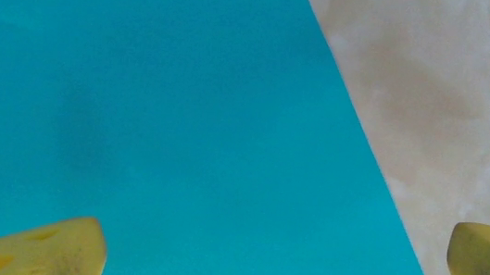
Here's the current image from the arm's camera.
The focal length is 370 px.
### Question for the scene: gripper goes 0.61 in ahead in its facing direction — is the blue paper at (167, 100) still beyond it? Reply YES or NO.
YES

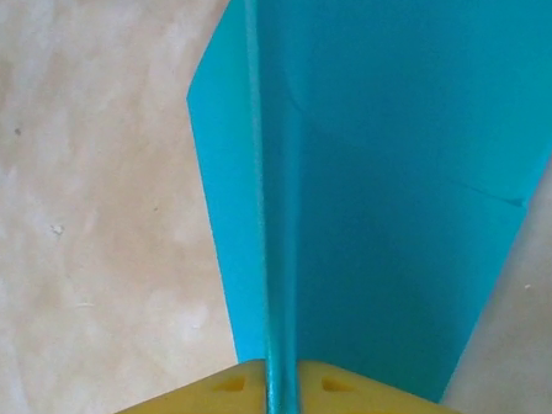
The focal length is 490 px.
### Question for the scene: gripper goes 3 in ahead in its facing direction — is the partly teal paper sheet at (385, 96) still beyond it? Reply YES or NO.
NO

